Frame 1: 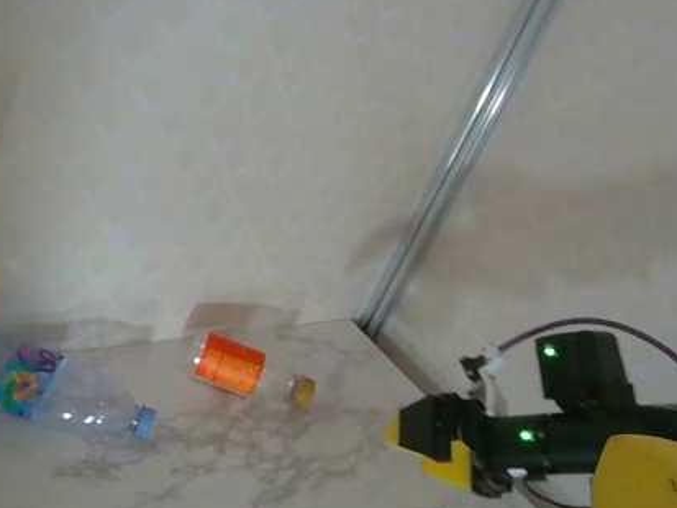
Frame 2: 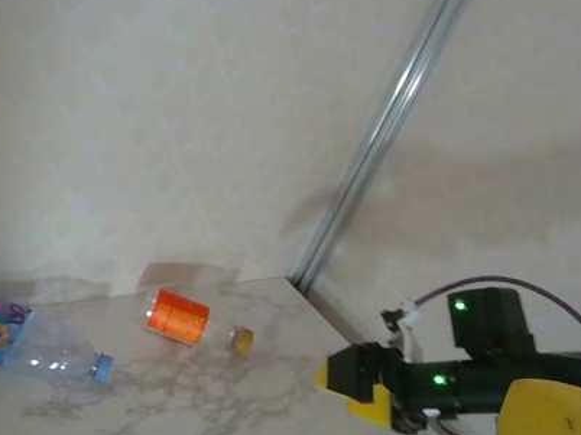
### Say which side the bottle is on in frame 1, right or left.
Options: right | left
left

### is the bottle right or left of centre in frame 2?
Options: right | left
left

